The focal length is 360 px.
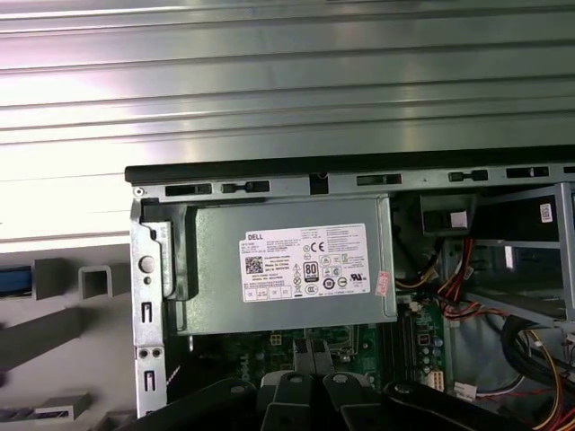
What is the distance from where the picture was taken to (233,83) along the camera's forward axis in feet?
1.25

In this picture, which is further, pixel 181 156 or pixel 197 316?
pixel 181 156

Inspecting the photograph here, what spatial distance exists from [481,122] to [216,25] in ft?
1.01

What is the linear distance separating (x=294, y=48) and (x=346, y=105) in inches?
3.33

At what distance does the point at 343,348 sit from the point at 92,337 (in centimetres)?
25.5

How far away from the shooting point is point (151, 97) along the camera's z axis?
0.38 metres

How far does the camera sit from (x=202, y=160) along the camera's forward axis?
376mm

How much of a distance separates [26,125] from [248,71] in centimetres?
24.3

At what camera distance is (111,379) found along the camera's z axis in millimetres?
358

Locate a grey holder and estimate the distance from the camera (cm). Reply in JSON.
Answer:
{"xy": [54, 277], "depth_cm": 34.7}

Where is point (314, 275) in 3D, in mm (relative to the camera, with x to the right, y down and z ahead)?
(16, 33, 216)

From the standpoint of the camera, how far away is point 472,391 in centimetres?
35.1

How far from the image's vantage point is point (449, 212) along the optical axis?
22.4 cm

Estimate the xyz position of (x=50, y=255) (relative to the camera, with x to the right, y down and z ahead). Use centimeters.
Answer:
(-24.6, 3.7, 36.5)

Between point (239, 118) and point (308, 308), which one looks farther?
point (239, 118)

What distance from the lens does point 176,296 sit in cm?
20.4

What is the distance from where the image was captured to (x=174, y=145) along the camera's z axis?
0.38 metres
